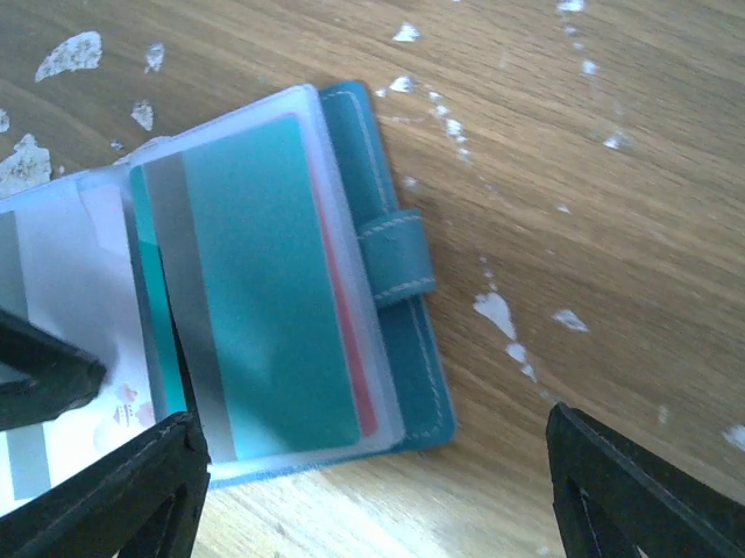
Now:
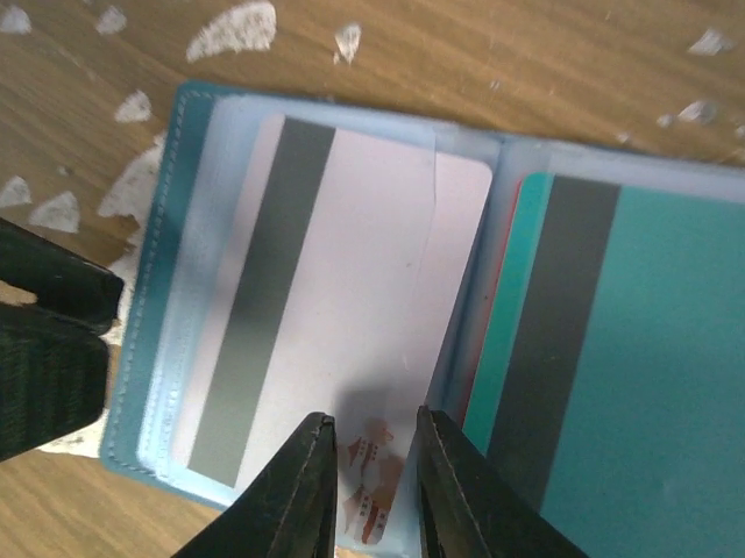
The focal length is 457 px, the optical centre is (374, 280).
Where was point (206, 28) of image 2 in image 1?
[49, 55]
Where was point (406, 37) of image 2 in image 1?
[194, 48]
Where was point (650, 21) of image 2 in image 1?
[361, 18]
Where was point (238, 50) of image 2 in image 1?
[73, 70]
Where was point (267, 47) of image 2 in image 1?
[95, 65]
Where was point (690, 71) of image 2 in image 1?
[391, 51]
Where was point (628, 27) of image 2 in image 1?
[346, 24]
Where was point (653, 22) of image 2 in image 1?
[363, 19]
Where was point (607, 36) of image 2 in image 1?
[333, 32]
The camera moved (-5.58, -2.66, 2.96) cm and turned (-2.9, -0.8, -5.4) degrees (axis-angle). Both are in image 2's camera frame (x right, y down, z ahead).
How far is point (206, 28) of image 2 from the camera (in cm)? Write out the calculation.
In image 1: (49, 55)
Lens distortion: small
Corrected for the turn = (49, 55) rotated by (2.9, 0.8, 5.4) degrees = (74, -2)
Shift in x = 74 − 206 = -132 px
Pixels from centre = 74 − 374 = -300 px
Depth = (focal length × move right − pixels from centre × move ahead) ÷ shift = (457 × (-5.58) − (-300) × 2.96) ÷ (-132) = (-2550.06 − (-888)) ÷ (-132) = -1662.06 ÷ (-132) = 12.6 cm
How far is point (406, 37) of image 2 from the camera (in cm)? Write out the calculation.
In image 1: (194, 48)
Lens distortion: small
Corrected for the turn = (194, 48) rotated by (2.9, 0.8, 5.4) degrees = (221, 3)
Shift in x = 221 − 406 = -185 px
Pixels from centre = 221 − 374 = -153 px
Depth = (focal length × move right − pixels from centre × move ahead) ÷ shift = (457 × (-5.58) − (-153) × 2.96) ÷ (-185) = (-2550.06 − (-452.88)) ÷ (-185) = -2097.18 ÷ (-185) = 11.3 cm
